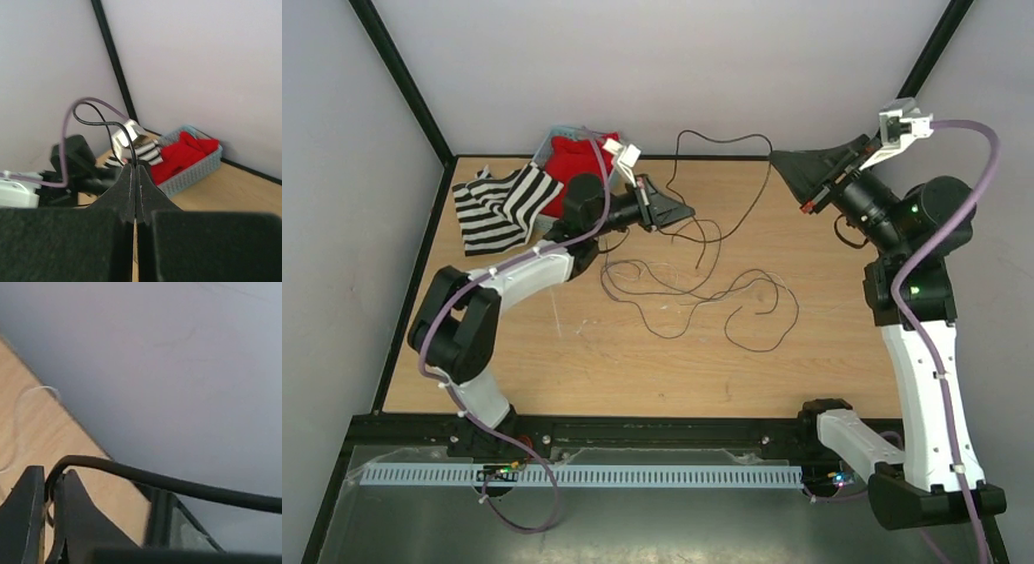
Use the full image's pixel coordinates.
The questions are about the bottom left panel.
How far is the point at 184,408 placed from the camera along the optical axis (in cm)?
75.7

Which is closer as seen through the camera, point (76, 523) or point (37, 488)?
point (76, 523)

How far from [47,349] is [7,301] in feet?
0.32

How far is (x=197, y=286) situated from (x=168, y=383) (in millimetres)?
152

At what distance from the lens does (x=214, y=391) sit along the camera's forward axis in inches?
28.98

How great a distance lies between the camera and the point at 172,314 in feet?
2.23

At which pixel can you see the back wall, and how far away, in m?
[204,284], 0.656 m

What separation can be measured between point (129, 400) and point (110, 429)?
65mm

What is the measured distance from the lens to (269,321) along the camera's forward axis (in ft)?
2.21

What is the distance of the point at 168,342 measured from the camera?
2.308ft

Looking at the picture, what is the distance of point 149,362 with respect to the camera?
72.3cm

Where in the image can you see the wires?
(239, 495)

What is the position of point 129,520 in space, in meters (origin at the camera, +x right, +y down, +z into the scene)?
(-0.018, 0.143, 0.688)

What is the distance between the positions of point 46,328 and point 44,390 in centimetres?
10.6

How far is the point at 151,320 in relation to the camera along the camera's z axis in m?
0.69

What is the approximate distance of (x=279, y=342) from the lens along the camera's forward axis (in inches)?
26.98

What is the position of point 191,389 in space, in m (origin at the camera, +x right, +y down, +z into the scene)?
(0.073, -0.052, 0.738)

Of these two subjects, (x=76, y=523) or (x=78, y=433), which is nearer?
(x=76, y=523)

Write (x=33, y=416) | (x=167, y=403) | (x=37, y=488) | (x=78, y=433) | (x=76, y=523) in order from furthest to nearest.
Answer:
(x=167, y=403) > (x=78, y=433) > (x=33, y=416) > (x=37, y=488) > (x=76, y=523)
